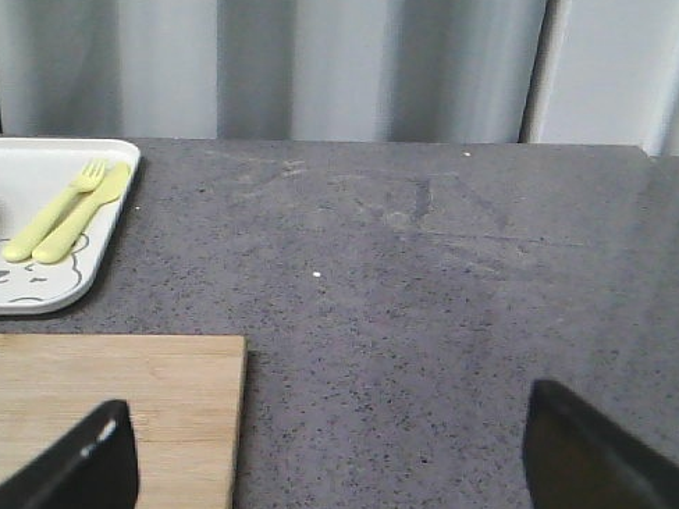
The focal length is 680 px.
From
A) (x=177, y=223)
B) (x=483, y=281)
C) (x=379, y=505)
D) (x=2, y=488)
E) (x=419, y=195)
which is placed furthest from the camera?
(x=419, y=195)

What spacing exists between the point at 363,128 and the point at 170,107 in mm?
203

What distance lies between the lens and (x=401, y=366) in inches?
16.97

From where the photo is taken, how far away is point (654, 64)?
2.232 ft

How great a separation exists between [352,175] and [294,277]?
0.581ft

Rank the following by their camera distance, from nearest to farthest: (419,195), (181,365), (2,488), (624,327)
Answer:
1. (2,488)
2. (181,365)
3. (624,327)
4. (419,195)

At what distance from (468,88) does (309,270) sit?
304mm

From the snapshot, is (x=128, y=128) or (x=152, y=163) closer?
(x=152, y=163)

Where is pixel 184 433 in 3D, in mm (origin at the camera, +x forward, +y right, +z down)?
(356, -81, 93)

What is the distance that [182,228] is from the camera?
0.554 meters

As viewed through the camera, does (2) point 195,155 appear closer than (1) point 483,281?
No

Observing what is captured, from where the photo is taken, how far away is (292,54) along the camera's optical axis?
2.239 feet

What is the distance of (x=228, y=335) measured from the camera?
44.6 centimetres

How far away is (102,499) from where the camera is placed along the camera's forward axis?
0.099m

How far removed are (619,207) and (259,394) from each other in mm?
387

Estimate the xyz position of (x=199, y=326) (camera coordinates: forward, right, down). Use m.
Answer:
(0.453, -0.093, 0.048)

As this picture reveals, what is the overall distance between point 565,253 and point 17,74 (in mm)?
541

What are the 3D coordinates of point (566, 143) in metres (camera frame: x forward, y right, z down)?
(0.727, 0.238, -0.116)

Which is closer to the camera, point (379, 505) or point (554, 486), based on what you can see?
point (554, 486)

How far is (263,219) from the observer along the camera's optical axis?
0.573m

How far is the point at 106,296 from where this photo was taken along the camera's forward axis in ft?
1.552

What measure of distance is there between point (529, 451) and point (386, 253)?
42.6cm

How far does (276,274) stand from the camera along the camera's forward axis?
506 millimetres
